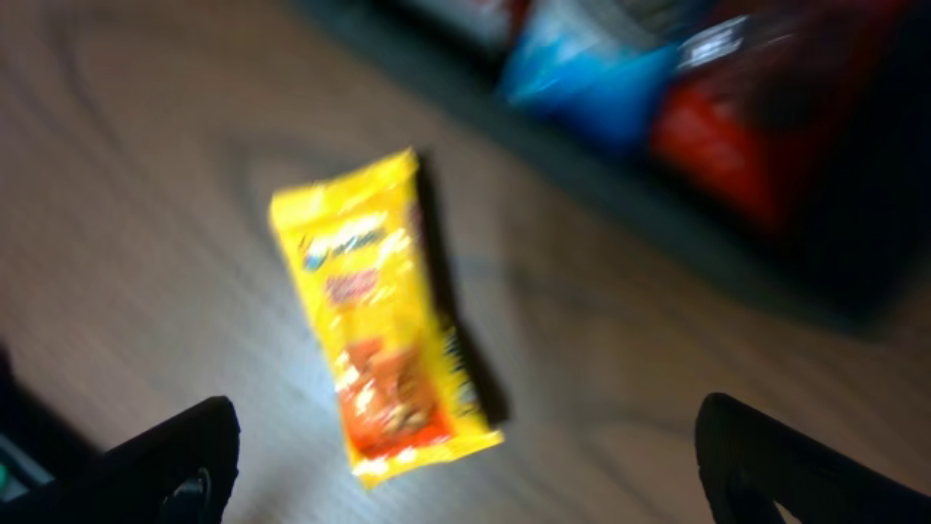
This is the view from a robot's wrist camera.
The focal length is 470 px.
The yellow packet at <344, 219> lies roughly 12 cm from the fingertips.
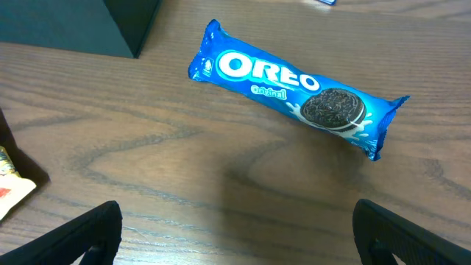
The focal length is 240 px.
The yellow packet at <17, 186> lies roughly 19 cm from the fingertips.
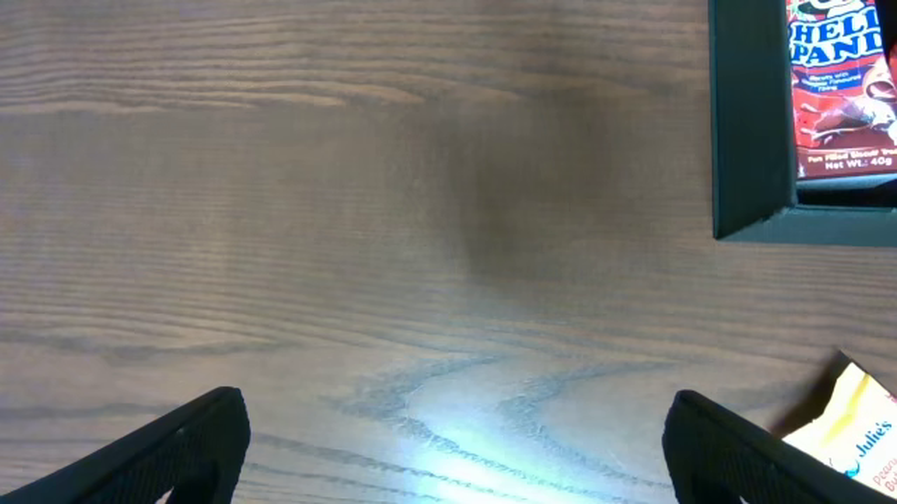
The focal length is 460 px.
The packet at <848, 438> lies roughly 28 cm from the fingertips.
